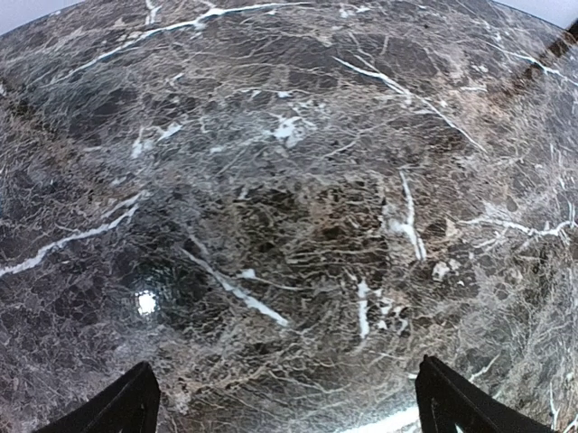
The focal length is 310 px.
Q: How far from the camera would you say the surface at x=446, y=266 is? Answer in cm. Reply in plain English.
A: The distance between the camera and the surface at x=446, y=266 comes out to 21.6 cm.
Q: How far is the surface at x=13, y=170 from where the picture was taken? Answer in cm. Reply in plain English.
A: The camera is separated from the surface at x=13, y=170 by 20.2 cm.
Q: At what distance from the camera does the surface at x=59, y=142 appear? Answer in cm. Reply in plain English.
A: The camera sees the surface at x=59, y=142 at a depth of 21.3 cm.
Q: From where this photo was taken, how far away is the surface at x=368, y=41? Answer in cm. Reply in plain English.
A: The distance from the camera to the surface at x=368, y=41 is 27.0 cm.
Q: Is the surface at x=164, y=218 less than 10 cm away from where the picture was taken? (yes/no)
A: No
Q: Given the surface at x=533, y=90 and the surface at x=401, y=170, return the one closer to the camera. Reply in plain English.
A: Between the surface at x=533, y=90 and the surface at x=401, y=170, the one more in the foreground is the surface at x=401, y=170.
